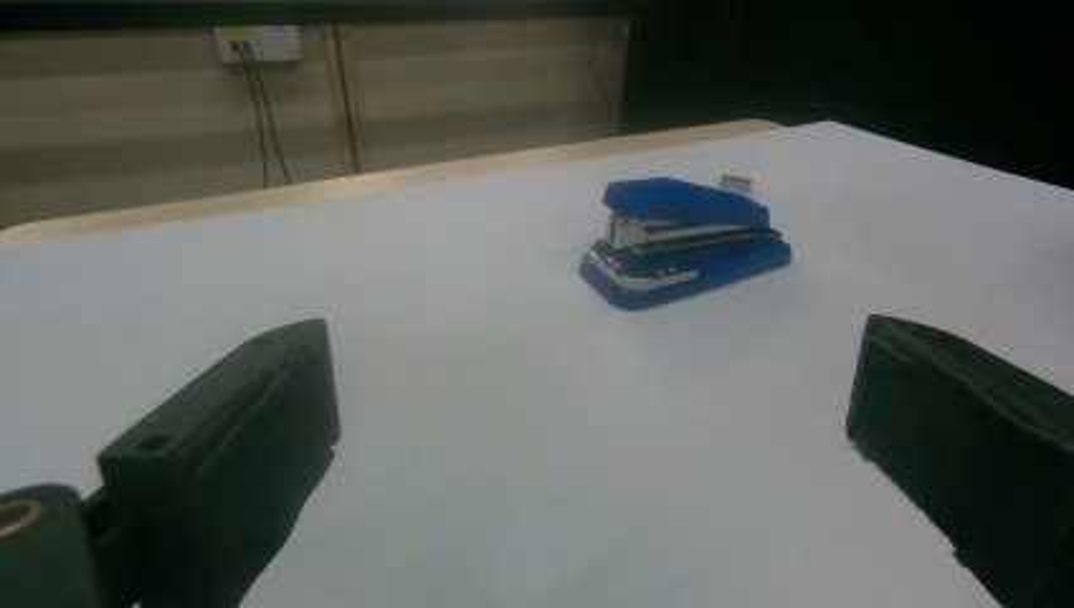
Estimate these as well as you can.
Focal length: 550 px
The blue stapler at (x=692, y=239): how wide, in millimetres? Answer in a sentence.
The width across the blue stapler at (x=692, y=239) works out to 63 millimetres.
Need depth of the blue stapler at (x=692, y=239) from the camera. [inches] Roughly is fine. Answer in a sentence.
In this image, the depth of the blue stapler at (x=692, y=239) is roughly 13 inches.
